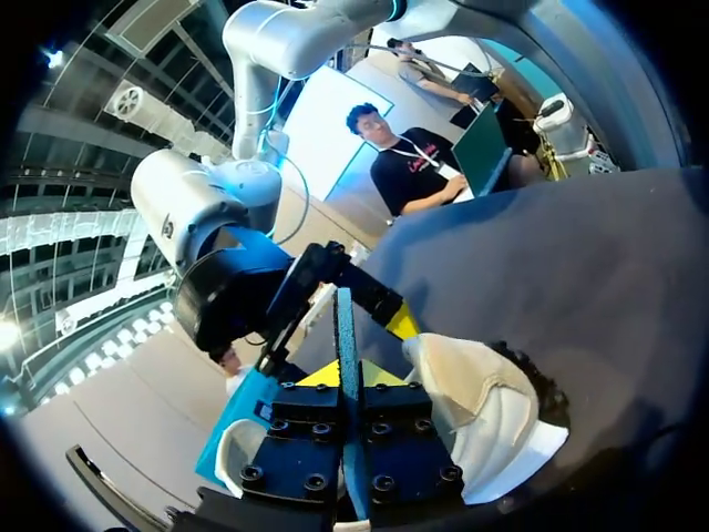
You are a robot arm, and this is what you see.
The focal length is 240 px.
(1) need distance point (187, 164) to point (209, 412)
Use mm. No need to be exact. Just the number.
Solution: 2238
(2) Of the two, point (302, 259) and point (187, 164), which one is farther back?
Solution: point (187, 164)
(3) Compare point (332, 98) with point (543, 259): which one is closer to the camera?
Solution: point (543, 259)
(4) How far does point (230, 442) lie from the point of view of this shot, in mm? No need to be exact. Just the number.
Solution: 99
